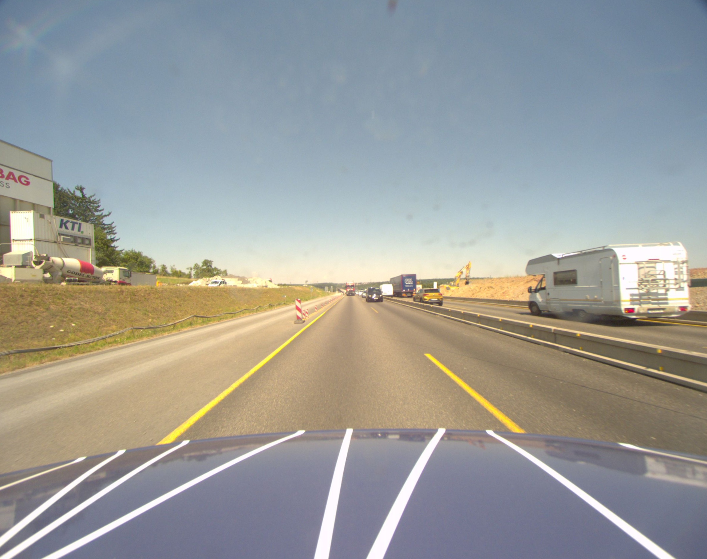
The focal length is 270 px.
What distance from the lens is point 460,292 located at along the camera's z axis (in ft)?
145

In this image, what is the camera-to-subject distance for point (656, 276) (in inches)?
328

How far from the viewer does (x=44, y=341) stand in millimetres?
9727

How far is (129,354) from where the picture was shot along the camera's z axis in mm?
7911

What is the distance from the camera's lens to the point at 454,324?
12.1 meters

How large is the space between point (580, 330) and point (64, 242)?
148 feet

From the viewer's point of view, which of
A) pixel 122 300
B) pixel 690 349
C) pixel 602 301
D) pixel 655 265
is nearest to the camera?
pixel 690 349

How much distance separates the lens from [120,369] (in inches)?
251

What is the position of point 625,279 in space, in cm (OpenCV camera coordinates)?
(892, 2, 909)

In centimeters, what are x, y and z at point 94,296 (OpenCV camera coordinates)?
(-1380, 91, 1430)

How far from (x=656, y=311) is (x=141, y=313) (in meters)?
22.5

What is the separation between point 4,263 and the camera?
2770 centimetres

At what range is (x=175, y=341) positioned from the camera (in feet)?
33.0

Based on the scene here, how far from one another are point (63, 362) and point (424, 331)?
11289 millimetres

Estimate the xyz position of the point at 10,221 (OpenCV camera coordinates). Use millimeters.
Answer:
(-36058, -6087, 28491)

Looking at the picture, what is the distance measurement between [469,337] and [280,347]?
19.8ft

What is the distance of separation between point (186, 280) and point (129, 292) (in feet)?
192

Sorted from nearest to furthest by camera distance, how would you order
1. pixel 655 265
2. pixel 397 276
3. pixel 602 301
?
pixel 655 265 < pixel 602 301 < pixel 397 276

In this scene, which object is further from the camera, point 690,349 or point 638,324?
point 638,324

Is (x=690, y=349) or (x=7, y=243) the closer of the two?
(x=690, y=349)

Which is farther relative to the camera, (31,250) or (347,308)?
(31,250)

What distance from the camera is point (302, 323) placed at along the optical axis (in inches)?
529

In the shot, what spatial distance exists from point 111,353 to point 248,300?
23.6 meters
